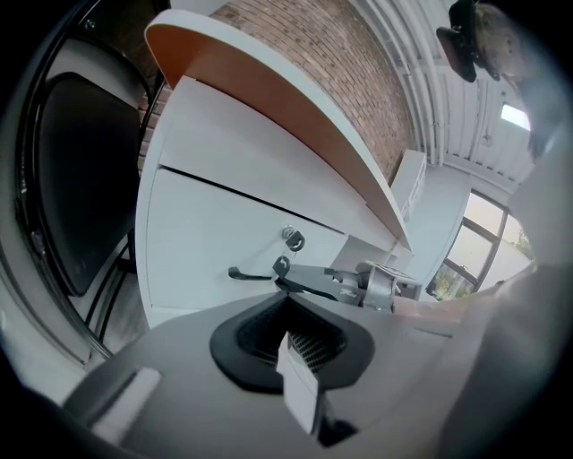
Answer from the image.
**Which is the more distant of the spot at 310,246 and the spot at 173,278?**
the spot at 310,246

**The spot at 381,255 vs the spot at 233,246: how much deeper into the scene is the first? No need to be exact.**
44 cm

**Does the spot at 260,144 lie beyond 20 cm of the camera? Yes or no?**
no

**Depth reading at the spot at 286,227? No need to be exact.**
18 cm

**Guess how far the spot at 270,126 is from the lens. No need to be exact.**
11 cm

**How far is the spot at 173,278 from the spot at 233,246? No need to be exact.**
9 cm

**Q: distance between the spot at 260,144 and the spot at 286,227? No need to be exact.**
10 cm

